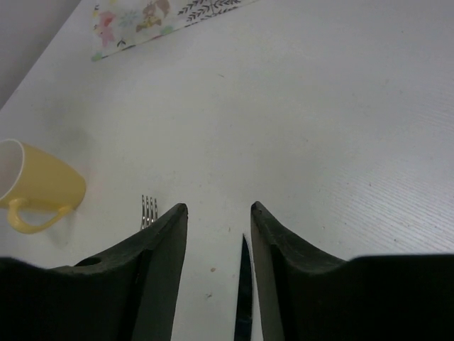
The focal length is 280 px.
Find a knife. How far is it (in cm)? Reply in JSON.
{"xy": [243, 321], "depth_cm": 27.7}
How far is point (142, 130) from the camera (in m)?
0.395
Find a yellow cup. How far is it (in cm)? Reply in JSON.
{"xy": [38, 182], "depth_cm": 32.3}
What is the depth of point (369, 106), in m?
0.301
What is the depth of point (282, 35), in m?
0.367
